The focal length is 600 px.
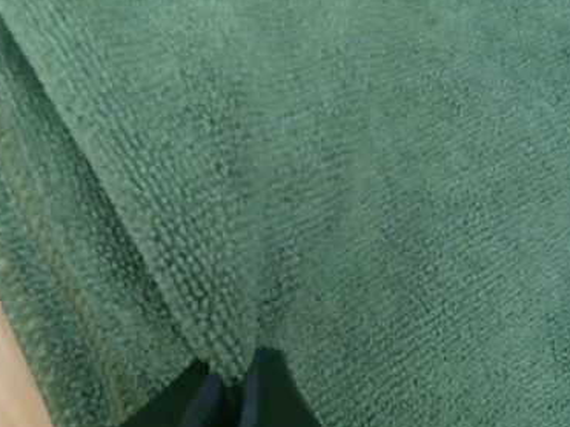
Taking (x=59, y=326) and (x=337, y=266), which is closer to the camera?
(x=59, y=326)

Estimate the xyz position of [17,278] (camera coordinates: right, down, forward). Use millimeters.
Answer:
(-59, 15, 134)

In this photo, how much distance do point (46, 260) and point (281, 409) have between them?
0.234ft

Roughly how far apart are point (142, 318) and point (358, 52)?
0.099m

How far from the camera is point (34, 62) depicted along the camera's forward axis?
13.9cm

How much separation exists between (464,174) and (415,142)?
1.9 cm

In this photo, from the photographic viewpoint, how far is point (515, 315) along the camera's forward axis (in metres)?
0.176

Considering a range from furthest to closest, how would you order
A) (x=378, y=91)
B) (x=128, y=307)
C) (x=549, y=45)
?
1. (x=549, y=45)
2. (x=378, y=91)
3. (x=128, y=307)

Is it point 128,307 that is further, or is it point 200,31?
point 200,31

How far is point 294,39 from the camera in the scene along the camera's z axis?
6.60 inches

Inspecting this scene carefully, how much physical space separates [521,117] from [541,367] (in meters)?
0.080

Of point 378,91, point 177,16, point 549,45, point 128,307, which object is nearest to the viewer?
point 128,307

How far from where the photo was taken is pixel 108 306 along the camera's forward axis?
133mm

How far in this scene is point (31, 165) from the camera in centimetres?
13.6

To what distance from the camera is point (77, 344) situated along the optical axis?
0.133 m

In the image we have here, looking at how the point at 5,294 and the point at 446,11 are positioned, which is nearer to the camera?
the point at 5,294

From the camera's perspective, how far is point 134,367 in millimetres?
130

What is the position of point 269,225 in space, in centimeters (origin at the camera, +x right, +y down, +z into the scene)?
(-0.4, 0.3, 14.7)

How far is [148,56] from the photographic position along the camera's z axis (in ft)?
0.479

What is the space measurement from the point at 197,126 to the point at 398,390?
8.5 cm

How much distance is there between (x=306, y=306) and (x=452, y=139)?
74 millimetres

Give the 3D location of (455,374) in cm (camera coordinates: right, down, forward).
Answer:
(4.7, 4.5, 16.3)

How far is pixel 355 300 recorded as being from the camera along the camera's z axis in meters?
0.156
